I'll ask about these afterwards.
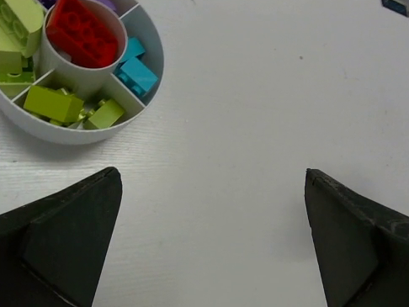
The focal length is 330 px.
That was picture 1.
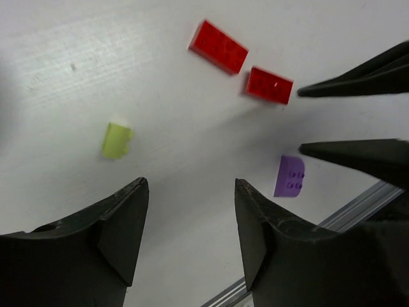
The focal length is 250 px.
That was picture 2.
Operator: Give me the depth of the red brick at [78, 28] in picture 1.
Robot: Roughly 25.1 cm
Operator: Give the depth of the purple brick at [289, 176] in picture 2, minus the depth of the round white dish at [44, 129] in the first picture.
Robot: 9.2 cm
